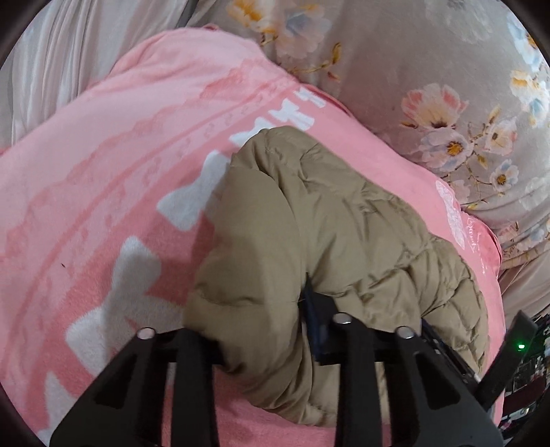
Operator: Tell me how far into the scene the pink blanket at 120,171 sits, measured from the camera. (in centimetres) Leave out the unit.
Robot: 18.5
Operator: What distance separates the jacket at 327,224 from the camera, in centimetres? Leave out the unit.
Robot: 17.0
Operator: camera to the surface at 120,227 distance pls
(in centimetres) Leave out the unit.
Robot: 15.6
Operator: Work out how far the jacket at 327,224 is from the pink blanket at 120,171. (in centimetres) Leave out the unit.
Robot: 22.3
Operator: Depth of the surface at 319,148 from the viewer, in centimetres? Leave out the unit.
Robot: 24.3
